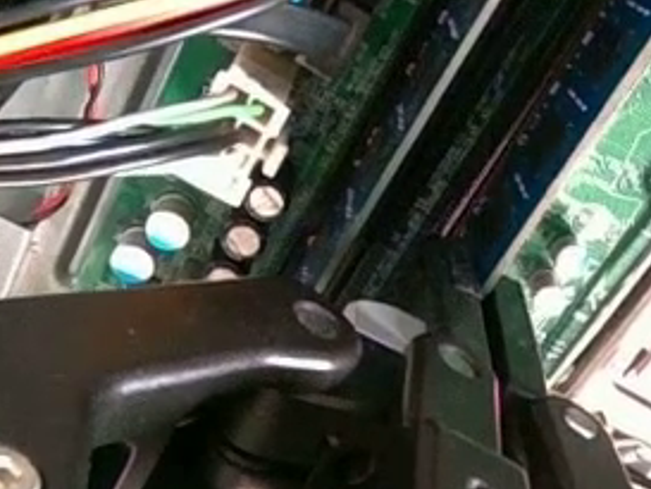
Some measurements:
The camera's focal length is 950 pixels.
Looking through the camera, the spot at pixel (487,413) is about 11.5 cm away.
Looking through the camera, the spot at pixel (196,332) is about 10.4 cm away.
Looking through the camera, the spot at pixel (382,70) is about 16.1 cm away.
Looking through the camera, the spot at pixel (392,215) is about 16.5 cm away.
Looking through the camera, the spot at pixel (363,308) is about 13.5 cm away.
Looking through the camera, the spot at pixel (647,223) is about 17.3 cm away.
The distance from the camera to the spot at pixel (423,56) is 15.0 cm.
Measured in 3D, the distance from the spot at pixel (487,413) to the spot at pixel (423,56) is 6.1 cm.
